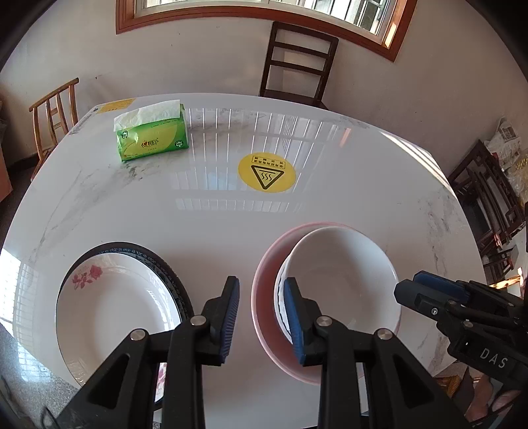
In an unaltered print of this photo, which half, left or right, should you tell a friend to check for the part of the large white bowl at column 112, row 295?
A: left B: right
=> A
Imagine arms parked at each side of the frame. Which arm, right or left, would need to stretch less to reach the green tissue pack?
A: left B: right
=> A
